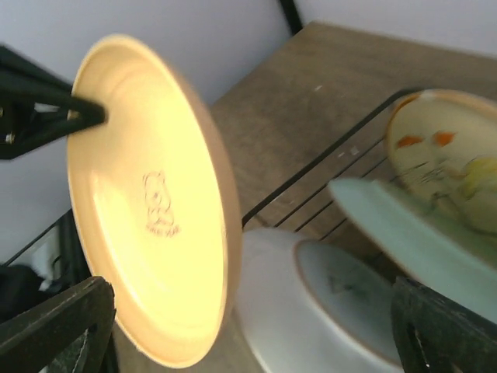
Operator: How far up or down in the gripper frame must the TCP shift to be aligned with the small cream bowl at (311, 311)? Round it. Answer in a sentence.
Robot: That's 8 centimeters down, gripper frame.
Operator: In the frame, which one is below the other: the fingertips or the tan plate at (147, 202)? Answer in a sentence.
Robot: The fingertips appear below the tan plate at (147, 202) in the frame.
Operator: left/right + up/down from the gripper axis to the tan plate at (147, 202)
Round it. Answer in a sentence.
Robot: Aligning the claw with the tan plate at (147, 202) in the tool frame takes 8 centimeters to the left and 3 centimeters down.
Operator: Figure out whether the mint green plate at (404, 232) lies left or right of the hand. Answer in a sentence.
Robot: That's right.
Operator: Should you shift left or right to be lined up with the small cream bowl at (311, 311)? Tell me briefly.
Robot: Right for the small cream bowl at (311, 311).
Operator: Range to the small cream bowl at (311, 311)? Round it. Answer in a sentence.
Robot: Its depth is about 19 centimeters.
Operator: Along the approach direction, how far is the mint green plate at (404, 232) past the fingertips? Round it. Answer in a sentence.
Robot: That'd be 9 centimeters.
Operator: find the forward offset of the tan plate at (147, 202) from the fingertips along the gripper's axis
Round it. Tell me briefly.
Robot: About 12 centimeters, forward only.
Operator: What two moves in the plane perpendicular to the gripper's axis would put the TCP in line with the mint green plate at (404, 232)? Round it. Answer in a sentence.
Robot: The gripper should go 10 centimeters to the right and 3 centimeters down.
